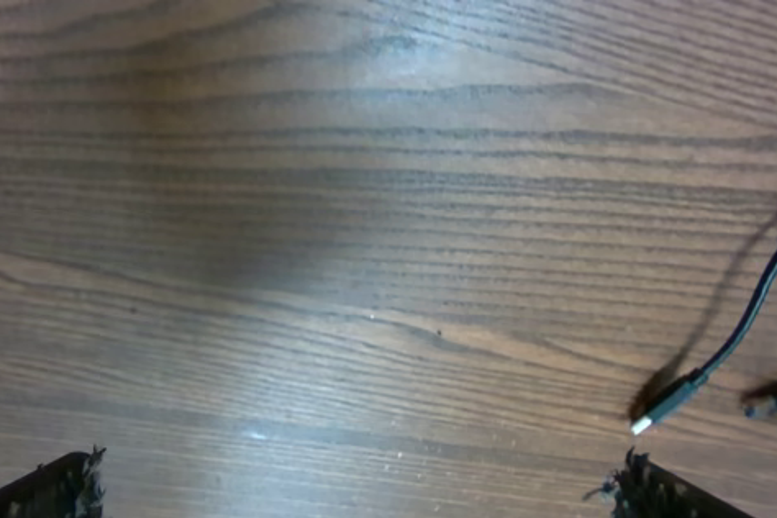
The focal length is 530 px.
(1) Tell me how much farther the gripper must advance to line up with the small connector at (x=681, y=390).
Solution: 0.172 meters
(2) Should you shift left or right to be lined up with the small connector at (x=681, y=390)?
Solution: Right
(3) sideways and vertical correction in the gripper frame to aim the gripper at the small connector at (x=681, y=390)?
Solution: Right by 0.177 meters; down by 0.105 meters
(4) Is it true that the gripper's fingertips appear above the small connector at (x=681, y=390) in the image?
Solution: No
